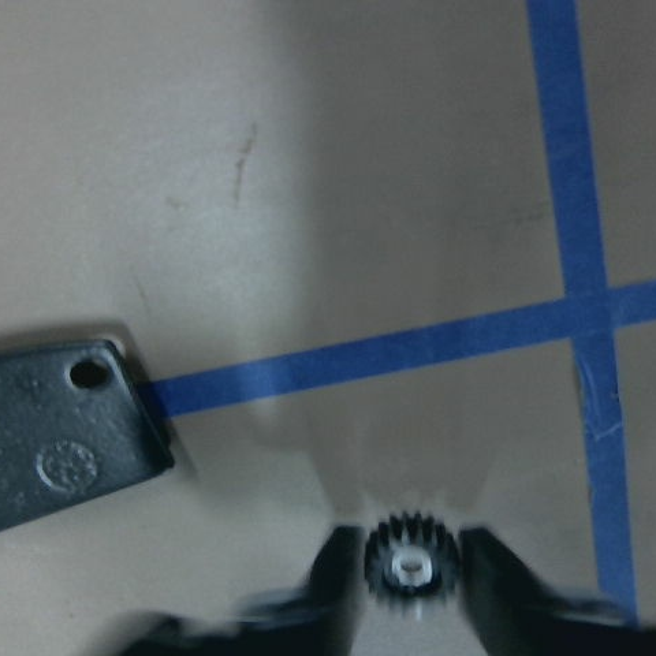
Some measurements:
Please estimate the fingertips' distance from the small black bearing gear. Around 1.2 cm.
